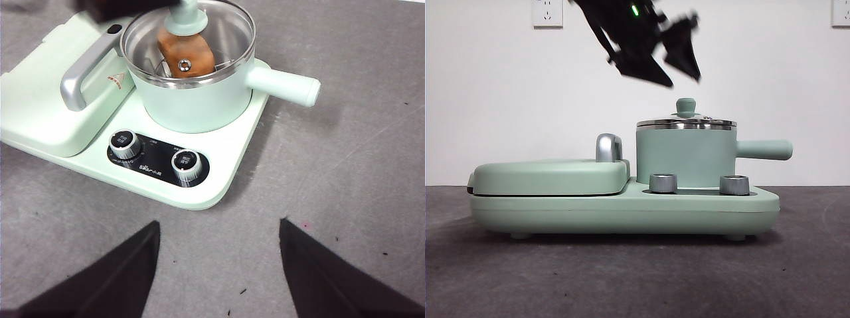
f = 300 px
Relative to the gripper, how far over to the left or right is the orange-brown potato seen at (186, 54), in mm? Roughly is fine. Left by 36 millimetres
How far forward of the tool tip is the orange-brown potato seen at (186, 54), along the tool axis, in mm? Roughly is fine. 265 millimetres
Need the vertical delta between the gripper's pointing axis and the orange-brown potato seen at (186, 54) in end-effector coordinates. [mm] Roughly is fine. Up by 59 millimetres
